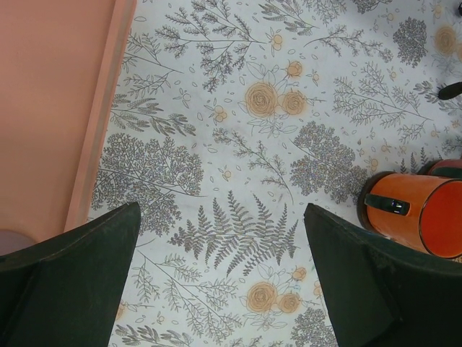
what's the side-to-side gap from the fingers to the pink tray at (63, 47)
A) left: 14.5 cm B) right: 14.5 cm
A
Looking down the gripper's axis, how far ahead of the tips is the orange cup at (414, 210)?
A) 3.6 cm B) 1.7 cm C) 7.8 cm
C
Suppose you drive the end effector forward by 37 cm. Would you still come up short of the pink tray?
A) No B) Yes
A
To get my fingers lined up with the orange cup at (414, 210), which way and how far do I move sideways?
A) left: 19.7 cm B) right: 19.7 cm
B
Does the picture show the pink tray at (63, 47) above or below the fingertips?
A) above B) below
A
